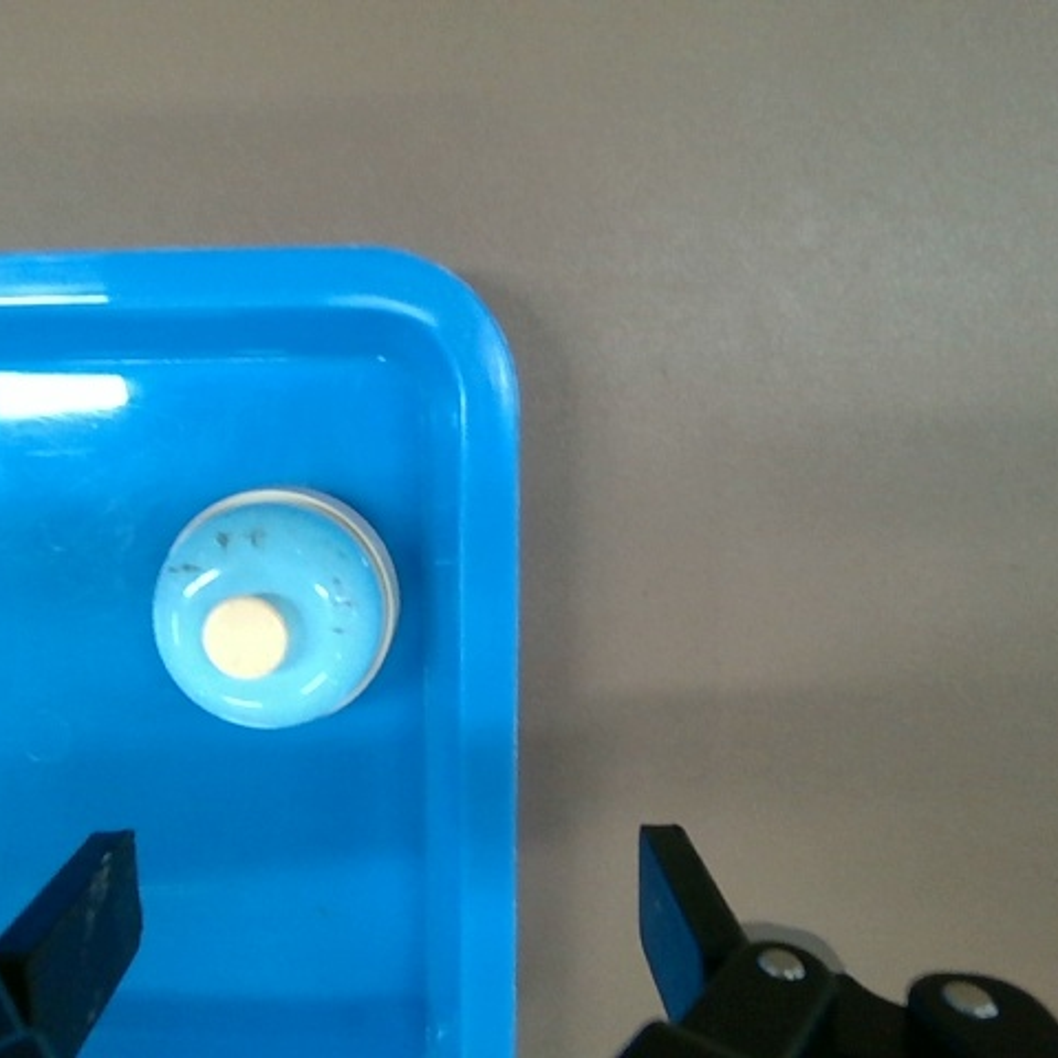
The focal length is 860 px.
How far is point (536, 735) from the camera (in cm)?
24.5
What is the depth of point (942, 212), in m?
0.222
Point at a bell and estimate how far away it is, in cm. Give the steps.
Pixel: (276, 607)
Endpoints: (155, 609), (397, 609)
Size in the image = 397 − 155 = 242 px
Actual size ≈ 6.1 cm
Distance from the camera = focal length × actual size ÷ size in the image = 860 × 6.1 ÷ 242 = 21.7 cm
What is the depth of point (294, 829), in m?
0.249
